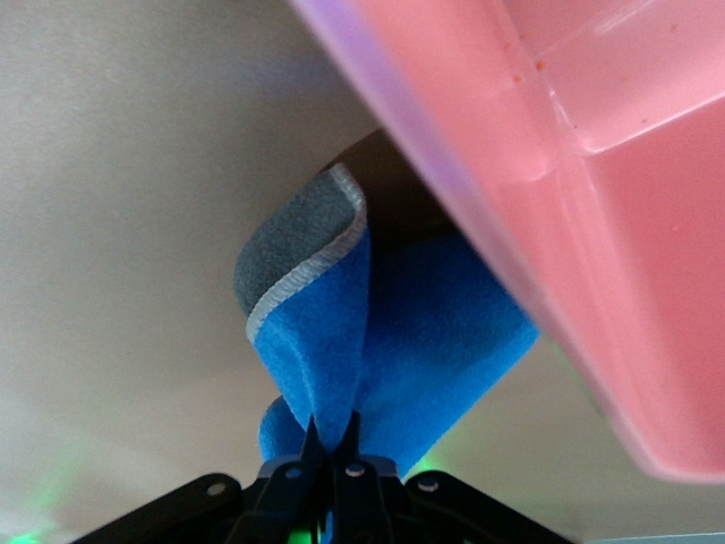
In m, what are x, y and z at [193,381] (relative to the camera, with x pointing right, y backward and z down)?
(-0.114, -0.290, 0.072)

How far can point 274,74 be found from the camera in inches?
5.40

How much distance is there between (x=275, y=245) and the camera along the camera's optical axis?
0.526 ft

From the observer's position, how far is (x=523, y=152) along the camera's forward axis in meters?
0.117

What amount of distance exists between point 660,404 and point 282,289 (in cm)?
10.5

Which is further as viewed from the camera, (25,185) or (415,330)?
(25,185)

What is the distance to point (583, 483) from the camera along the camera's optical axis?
0.379m

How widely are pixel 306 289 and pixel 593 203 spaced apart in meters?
0.093

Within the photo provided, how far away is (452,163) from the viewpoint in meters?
0.072

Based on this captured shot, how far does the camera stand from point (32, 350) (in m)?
0.276

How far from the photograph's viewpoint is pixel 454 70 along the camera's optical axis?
0.110 metres

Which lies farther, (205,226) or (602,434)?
(602,434)

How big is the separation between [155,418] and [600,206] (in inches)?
13.36

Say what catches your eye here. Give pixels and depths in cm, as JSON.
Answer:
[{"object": "cloth", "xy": [374, 329], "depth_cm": 15.5}]

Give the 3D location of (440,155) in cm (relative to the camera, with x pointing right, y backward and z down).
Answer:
(1.5, -8.7, -2.4)

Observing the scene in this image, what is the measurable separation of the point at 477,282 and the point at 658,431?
0.075 metres

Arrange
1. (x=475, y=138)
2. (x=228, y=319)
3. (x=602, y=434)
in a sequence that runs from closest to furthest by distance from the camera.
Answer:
(x=475, y=138), (x=228, y=319), (x=602, y=434)

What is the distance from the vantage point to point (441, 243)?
174mm
